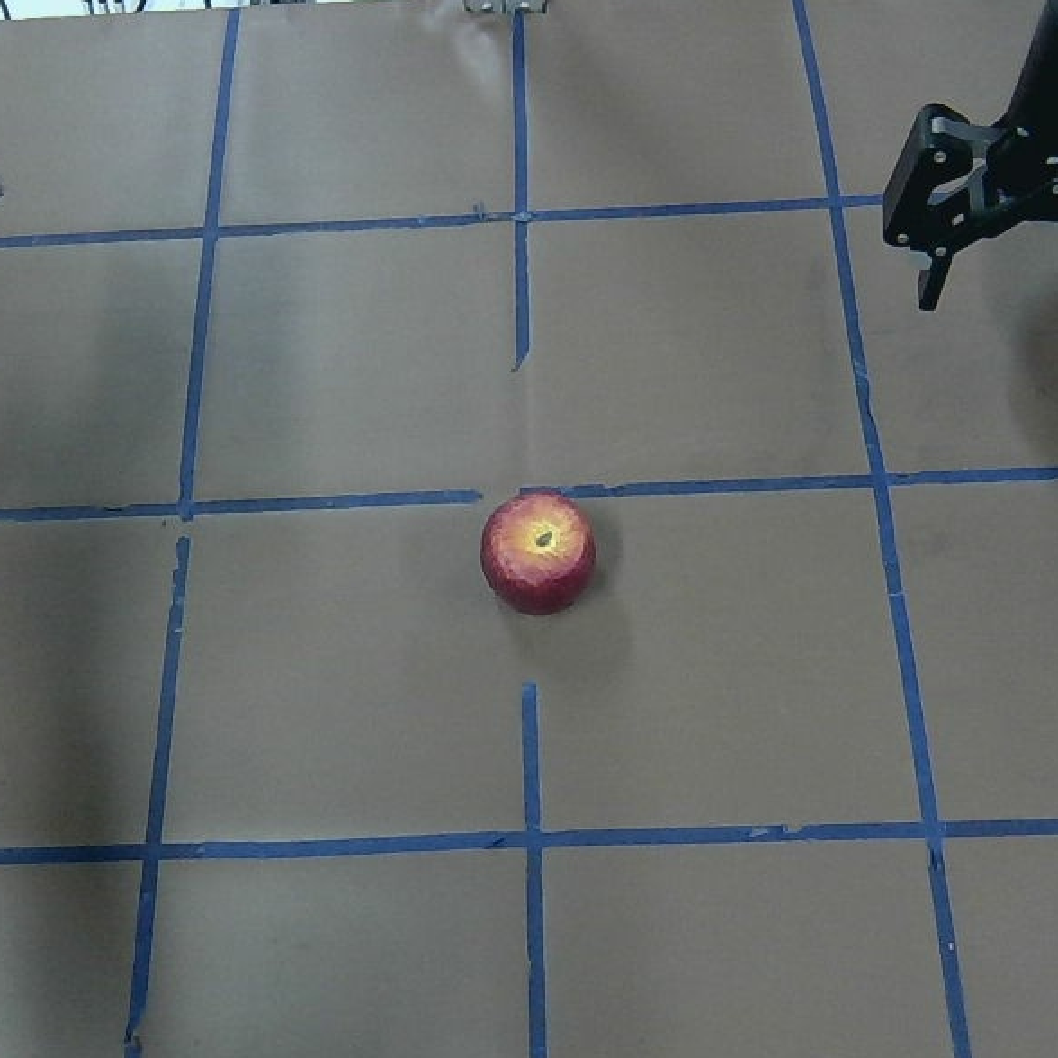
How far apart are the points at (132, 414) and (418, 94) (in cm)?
35.7
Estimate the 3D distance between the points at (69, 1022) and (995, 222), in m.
0.675
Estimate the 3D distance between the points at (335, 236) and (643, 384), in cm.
27.3
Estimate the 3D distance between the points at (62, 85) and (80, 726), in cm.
56.5
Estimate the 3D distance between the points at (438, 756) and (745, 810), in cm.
19.7
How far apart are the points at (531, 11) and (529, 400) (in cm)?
36.4
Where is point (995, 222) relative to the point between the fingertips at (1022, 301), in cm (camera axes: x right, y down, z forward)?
-3.7, -2.4, -6.1
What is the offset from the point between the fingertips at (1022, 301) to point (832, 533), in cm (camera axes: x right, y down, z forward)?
-2.3, 11.5, 25.9
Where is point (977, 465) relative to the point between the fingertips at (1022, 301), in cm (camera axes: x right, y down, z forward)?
8.2, 6.8, 27.0
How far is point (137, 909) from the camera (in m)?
0.777
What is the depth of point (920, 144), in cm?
53.5
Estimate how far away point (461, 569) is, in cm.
86.4
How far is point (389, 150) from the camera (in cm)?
101.6
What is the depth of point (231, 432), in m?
0.919
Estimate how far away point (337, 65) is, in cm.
105.3
